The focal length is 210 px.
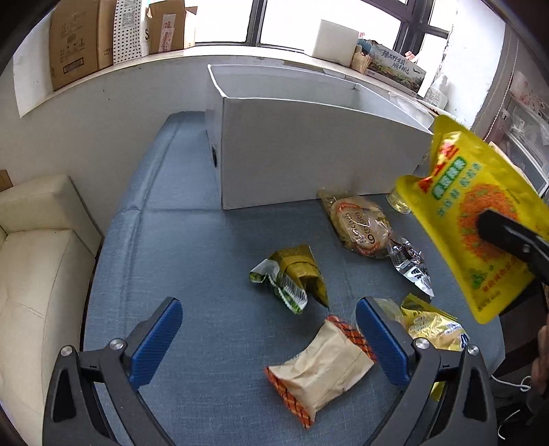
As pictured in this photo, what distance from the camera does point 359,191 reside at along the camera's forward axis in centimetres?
26.3

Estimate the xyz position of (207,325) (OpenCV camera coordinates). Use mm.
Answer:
(-49, 68, 148)

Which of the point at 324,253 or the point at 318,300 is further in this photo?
the point at 324,253

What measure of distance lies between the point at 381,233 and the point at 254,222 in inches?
5.44

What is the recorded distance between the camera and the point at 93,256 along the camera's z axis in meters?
0.578

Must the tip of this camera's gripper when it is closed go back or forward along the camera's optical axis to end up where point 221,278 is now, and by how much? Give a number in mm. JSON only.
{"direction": "forward", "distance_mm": 43}

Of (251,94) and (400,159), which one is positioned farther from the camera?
(251,94)

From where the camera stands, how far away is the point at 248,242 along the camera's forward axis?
7.81 inches

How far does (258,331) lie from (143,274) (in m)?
0.110

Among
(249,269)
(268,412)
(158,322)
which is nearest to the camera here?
(158,322)

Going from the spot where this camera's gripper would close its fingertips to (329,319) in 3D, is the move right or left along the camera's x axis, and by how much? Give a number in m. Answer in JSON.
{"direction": "right", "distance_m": 0.048}

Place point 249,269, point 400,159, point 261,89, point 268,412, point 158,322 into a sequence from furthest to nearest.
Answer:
point 261,89 → point 400,159 → point 249,269 → point 268,412 → point 158,322

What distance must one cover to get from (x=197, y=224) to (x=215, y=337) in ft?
0.363

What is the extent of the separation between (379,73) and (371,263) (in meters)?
0.788

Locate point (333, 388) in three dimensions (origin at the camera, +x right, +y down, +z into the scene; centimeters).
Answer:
(4.4, 10.6, 11.6)

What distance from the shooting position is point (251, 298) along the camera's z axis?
16.7 cm

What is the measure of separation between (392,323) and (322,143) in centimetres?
16.2

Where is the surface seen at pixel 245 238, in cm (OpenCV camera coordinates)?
(-2.4, 0.1, 20.0)

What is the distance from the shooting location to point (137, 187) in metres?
0.219

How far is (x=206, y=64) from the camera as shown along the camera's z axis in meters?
0.295

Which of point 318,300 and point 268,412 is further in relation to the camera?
point 318,300

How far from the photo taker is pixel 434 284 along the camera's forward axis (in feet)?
0.664

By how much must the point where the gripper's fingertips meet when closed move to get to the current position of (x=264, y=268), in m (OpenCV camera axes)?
(-0.005, -0.010, 0.040)

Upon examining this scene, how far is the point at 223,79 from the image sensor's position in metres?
0.254

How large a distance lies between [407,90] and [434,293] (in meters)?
0.869

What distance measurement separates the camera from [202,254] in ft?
0.601

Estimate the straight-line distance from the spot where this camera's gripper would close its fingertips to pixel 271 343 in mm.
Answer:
49
